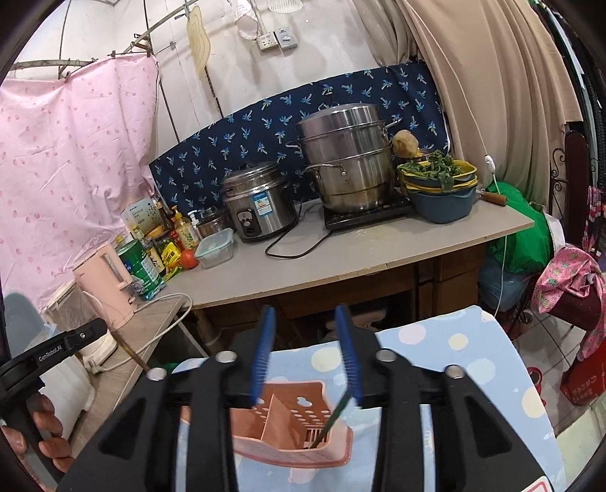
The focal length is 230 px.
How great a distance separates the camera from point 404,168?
2.054 ft

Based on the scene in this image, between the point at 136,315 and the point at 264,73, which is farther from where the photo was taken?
the point at 264,73

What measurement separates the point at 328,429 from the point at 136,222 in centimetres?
112.8

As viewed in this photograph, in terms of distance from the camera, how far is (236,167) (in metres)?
1.002

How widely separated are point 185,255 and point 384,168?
0.778 m

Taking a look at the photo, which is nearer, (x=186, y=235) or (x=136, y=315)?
(x=136, y=315)

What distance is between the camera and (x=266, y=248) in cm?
79.3

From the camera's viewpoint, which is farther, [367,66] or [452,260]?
[367,66]

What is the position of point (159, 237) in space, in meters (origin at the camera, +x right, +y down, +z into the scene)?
(-0.639, -0.075, 0.893)

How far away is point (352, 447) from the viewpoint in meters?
0.223

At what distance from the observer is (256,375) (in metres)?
0.072

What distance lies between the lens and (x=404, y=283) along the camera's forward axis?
681mm

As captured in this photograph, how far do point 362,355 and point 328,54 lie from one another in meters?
1.232

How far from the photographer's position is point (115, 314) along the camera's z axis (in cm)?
53.7

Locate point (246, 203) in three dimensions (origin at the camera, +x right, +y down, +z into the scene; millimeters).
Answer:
(-198, -173, 775)

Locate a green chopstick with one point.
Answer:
(333,418)

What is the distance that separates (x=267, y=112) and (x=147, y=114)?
67.6 cm

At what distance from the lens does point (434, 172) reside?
1.649 feet
